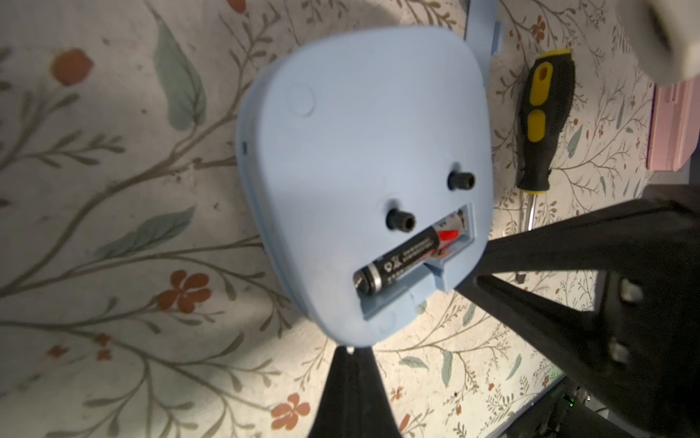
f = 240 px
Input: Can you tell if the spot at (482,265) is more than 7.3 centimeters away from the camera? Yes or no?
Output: Yes
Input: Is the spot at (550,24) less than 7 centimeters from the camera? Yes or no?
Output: No
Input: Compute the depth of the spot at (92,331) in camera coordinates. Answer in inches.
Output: 2.9
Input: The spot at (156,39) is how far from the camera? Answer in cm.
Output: 7.0
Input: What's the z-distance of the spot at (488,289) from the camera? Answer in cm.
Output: 11.3
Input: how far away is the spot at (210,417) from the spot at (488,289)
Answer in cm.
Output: 12.6
